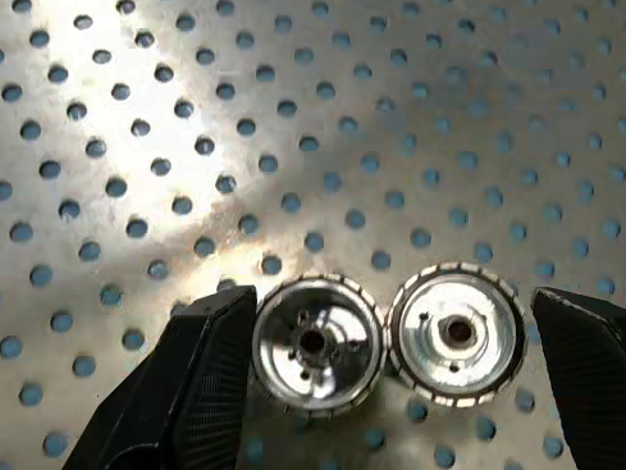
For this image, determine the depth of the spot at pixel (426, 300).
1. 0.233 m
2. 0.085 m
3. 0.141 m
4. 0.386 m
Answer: 3.
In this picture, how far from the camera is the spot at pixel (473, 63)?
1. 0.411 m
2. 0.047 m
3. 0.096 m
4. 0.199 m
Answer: 4.
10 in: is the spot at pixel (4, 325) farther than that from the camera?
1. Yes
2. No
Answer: 2.
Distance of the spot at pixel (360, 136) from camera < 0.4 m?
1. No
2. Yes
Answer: 2.
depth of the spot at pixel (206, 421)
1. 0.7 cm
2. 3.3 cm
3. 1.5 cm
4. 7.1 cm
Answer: 4.
